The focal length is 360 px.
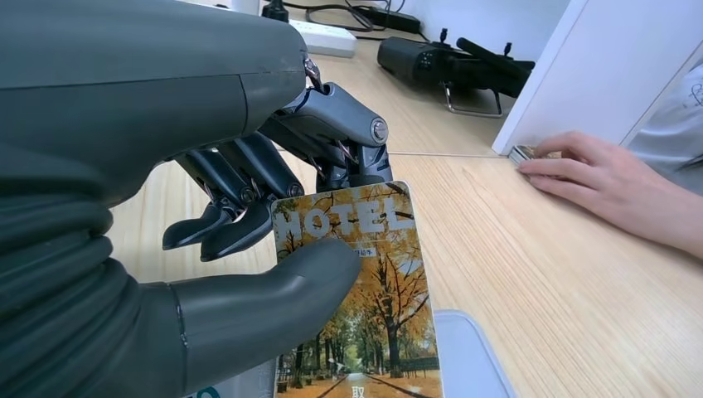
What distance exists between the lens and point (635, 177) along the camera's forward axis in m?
0.337

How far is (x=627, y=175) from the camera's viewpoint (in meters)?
0.339

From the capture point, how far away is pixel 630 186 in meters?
0.338
